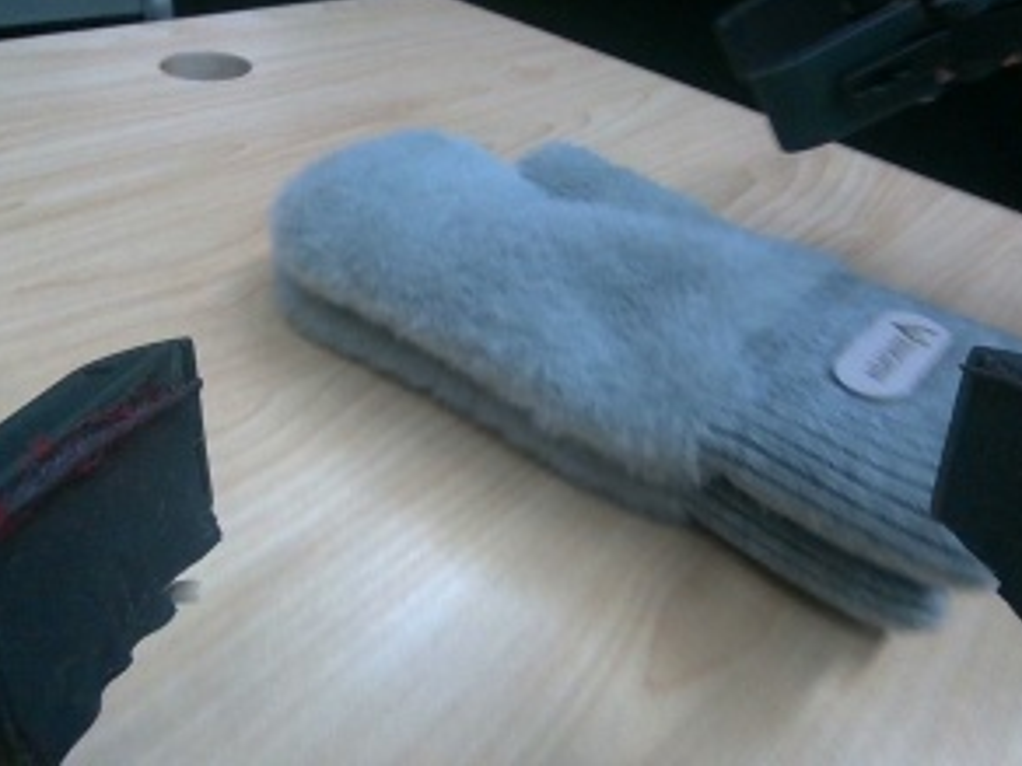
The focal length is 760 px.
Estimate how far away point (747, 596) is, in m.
0.186
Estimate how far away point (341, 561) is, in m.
0.180
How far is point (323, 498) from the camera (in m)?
0.195
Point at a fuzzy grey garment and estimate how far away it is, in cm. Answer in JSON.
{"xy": [642, 323], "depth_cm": 18.9}
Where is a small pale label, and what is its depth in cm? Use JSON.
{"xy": [883, 365], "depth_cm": 18.0}
